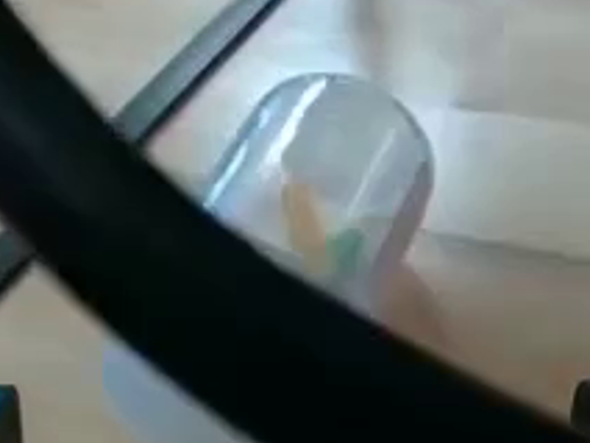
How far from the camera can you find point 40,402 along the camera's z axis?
15.1 centimetres

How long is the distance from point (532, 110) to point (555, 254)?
1.73 inches

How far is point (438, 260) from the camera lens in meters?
0.16

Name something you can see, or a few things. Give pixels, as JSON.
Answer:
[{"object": "small clear vial", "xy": [293, 227]}]

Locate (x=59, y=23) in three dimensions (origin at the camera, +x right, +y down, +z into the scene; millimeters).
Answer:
(-69, -58, 262)

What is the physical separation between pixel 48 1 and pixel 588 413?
219mm

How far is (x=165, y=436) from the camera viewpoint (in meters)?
0.14

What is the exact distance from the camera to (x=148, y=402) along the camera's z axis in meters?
0.15

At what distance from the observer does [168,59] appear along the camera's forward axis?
0.771 feet

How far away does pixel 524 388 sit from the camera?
138mm

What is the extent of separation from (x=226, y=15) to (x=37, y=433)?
5.44 inches

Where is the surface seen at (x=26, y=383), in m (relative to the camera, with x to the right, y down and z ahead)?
(-0.048, 0.029, 0.155)

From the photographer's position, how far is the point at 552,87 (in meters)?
0.20

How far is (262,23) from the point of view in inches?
9.50
